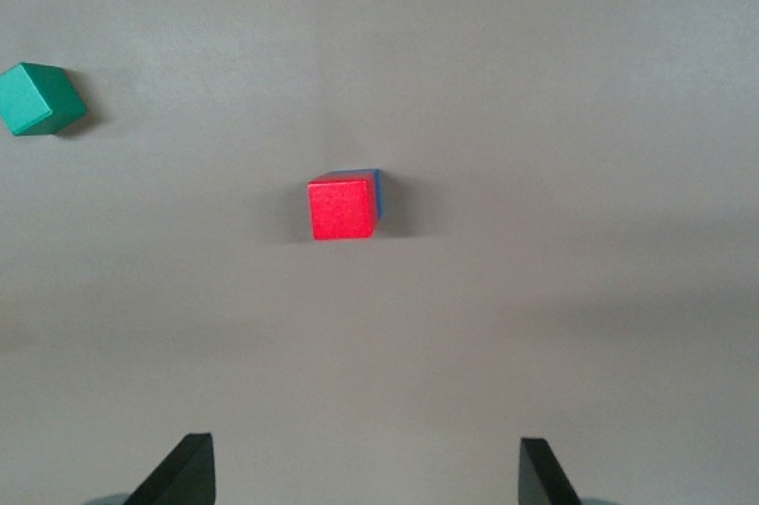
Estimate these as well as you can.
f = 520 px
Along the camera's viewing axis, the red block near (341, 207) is 0.43 metres out.
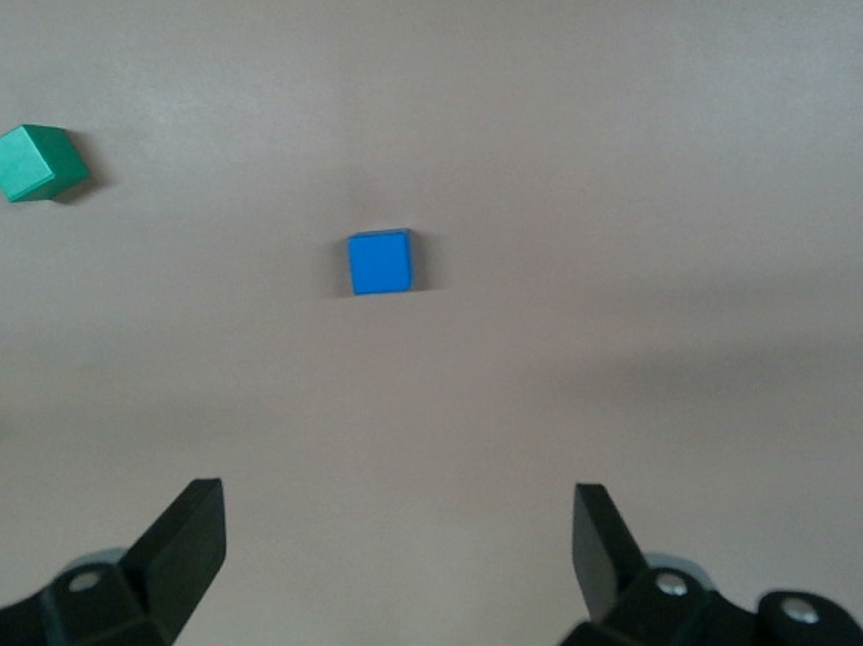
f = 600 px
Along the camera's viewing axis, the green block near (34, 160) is 0.48 metres out.
